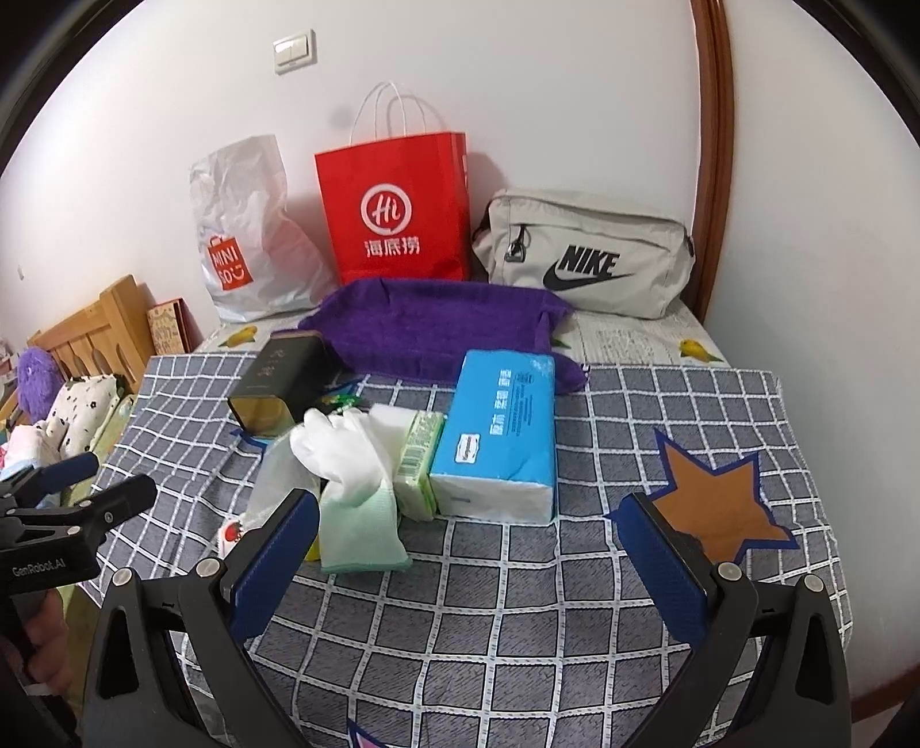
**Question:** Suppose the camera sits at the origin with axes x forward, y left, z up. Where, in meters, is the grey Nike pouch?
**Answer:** 0.482, -0.170, 0.205

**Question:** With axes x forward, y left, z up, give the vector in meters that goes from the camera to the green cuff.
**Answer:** 0.221, 0.073, -0.097

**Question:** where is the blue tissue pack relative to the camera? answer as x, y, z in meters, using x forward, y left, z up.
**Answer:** 0.262, -0.025, -0.030

